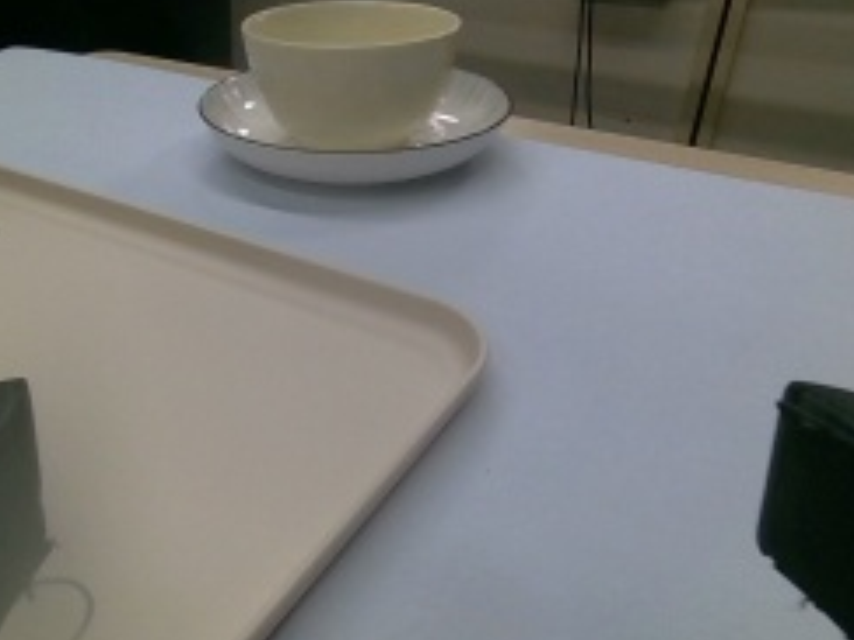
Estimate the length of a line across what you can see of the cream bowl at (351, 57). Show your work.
Actual span: about 10.2 cm
Opposite edges: (257, 75), (449, 75)
Span in pixels = 449 - 257 = 192 px
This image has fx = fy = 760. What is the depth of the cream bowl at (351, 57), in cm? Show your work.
Distance from the camera = focal length * actual span / span in pixels = 760 * 10.2 / 192 = 40.4 cm
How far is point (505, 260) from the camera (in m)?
0.339
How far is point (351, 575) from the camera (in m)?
0.200
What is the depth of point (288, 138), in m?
0.440
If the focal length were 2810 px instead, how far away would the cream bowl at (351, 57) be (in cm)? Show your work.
Distance from the camera = focal length * actual span / span in pixels = 2810 * 10.2 / 192 = 149.3 cm
